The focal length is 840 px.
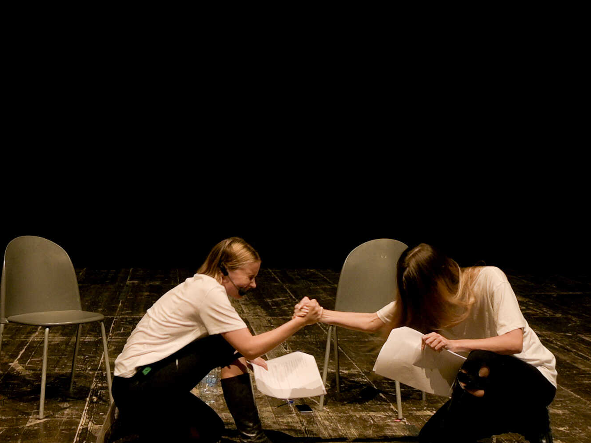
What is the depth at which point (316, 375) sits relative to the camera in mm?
2843

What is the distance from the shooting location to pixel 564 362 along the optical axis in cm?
439

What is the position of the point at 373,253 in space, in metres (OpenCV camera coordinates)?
(0.33, 0.13, 3.68)

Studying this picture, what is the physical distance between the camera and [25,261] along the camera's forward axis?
3.46m

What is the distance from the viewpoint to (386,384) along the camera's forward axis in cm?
386

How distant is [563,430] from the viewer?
3236 mm

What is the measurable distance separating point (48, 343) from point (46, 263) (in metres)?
0.98

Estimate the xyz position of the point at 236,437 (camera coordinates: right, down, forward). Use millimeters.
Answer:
(-221, 763, 3050)

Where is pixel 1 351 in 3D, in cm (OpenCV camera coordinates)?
(-141, 61, 397)

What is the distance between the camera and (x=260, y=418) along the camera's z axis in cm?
320

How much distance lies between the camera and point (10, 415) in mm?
3274

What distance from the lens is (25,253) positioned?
3.47m

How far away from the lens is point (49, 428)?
3.13 metres
